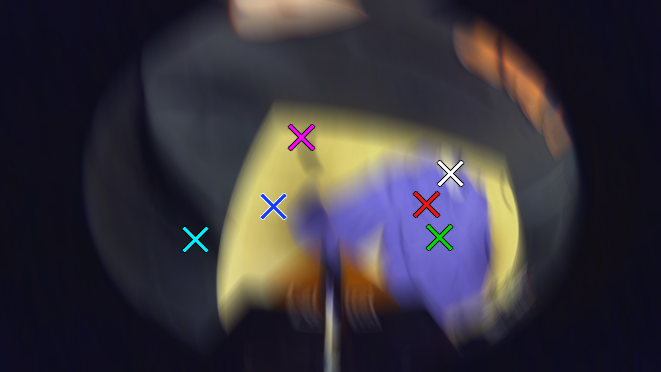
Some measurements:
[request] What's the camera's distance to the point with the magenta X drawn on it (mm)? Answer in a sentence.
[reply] Relative to the camera, the point with the magenta X drawn on it sits at a depth of 432mm.
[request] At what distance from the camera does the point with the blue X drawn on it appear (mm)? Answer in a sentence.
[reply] The camera sees the point with the blue X drawn on it at a depth of 335mm.
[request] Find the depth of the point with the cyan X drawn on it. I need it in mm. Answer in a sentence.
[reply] The image puts the point with the cyan X drawn on it at a depth of 481mm.
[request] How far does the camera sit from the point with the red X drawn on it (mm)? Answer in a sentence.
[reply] Along the camera's viewing axis, the point with the red X drawn on it is 360mm out.
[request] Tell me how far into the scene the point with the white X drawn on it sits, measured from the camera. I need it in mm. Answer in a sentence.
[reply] The point with the white X drawn on it lies at roughly 418mm from the camera.
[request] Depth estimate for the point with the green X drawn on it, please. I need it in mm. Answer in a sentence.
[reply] The point with the green X drawn on it sits 320mm from the camera.
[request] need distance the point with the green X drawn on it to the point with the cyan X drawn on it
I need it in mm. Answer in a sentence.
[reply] Going straight from the point with the green X drawn on it to the point with the cyan X drawn on it covers 841mm.
